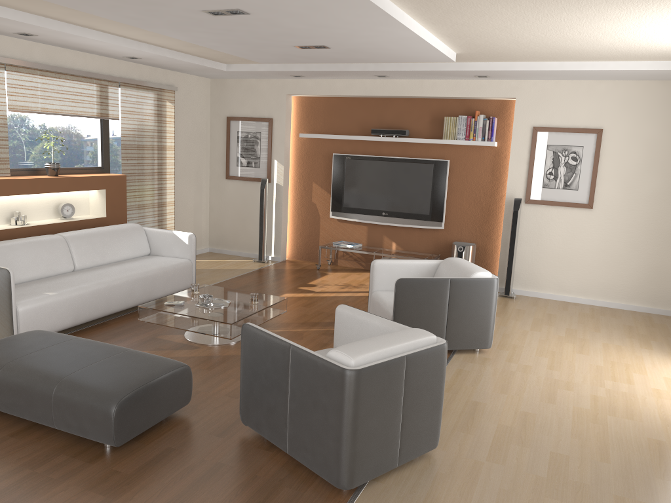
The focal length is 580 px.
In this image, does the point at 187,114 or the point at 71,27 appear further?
the point at 187,114

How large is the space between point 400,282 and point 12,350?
272cm

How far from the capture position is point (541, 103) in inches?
261

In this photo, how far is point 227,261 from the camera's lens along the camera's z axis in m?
8.08

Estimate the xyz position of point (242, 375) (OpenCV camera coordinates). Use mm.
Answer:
(-537, 714, 3342)

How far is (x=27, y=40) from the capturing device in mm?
5589

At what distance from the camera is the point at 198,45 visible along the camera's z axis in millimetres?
5890

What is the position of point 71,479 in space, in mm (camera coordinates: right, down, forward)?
(-1290, 1114, 2836)

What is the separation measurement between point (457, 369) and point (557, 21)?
8.64ft

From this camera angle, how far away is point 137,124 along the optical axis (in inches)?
278

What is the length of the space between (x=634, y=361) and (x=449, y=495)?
2.85 meters

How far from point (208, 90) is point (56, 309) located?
456 centimetres

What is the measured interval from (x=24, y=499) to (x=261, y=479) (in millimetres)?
1086

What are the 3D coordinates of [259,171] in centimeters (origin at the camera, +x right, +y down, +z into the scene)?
(-107, -113, 819)

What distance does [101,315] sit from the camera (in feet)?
16.8

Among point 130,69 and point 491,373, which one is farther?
point 130,69

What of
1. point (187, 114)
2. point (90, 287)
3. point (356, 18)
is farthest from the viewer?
point (187, 114)

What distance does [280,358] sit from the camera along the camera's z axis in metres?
3.04

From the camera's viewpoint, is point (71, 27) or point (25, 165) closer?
point (71, 27)

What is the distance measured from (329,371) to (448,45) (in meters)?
3.58

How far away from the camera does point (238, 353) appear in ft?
15.2

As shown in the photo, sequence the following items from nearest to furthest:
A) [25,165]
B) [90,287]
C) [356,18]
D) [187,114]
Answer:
[356,18] < [90,287] < [25,165] < [187,114]

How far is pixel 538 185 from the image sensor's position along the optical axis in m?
6.76
